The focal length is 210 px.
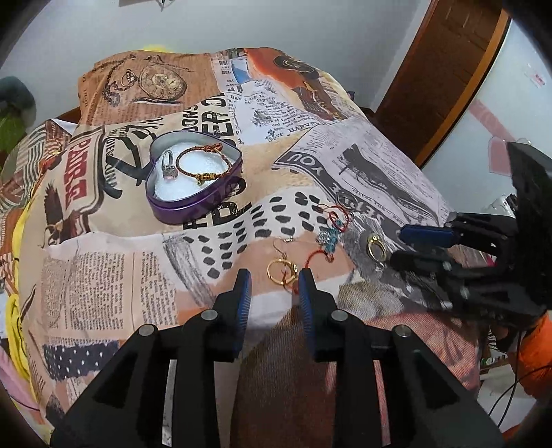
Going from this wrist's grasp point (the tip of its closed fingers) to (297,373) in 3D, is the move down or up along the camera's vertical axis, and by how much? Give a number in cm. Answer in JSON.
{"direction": "down", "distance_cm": 4.8}

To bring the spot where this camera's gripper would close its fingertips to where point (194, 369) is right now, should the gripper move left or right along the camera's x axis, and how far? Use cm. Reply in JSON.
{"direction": "left", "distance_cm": 2.5}

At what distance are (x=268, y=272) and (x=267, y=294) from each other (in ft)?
0.052

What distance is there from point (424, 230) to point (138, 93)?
1.797ft

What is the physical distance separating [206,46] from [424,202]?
1.380 m

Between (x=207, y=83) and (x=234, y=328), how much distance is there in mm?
595

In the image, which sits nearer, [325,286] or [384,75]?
[325,286]

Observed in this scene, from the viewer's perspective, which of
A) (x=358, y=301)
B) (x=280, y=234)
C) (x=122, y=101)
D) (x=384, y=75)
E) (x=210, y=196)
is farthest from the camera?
(x=384, y=75)

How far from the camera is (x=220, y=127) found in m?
0.260

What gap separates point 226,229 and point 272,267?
0.223 feet

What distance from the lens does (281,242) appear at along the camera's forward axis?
0.499ft

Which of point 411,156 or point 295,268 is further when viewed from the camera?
point 411,156

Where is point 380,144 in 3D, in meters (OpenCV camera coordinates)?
(0.193, -0.143, 0.341)

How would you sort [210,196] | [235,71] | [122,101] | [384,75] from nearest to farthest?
[210,196]
[122,101]
[235,71]
[384,75]

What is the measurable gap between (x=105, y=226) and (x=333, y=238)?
0.206 meters

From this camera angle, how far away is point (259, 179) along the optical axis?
21.4 cm

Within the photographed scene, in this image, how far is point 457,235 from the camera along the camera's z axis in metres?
0.135

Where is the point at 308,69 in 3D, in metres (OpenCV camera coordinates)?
(0.107, -0.504, 0.562)

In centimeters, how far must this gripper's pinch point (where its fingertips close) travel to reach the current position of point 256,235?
3.8

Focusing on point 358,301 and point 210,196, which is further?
point 210,196

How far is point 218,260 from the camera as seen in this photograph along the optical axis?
168 mm

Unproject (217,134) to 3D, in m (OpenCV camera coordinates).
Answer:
(-0.077, -0.114, 0.253)

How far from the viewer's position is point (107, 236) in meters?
0.147

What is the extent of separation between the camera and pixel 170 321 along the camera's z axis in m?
0.126

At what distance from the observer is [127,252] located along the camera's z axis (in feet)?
0.489

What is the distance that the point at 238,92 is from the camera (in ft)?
1.092

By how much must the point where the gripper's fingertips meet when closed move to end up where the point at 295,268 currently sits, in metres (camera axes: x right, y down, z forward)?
(0.013, -0.003, 0.011)
